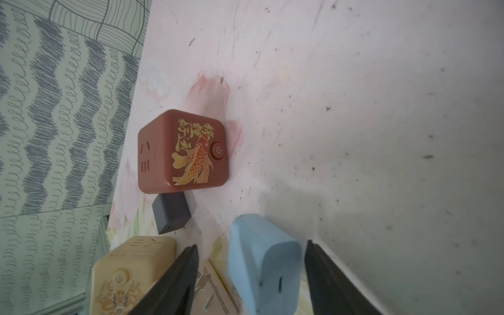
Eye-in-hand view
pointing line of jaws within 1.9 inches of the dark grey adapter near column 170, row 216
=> No.
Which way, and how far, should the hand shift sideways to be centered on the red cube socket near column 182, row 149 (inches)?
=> 2.0 inches left.
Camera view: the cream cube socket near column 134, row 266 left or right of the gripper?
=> Left.
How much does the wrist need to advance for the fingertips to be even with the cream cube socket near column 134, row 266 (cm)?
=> ~3.9 centimeters.
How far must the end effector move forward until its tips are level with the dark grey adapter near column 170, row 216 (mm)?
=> ~75 millimeters.
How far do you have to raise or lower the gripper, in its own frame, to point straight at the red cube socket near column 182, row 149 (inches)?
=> 1.3 inches up.
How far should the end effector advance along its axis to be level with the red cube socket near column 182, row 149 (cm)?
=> ~5.4 centimeters.
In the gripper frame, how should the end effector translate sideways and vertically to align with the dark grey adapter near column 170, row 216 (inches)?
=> 3.3 inches left; 1.9 inches down.
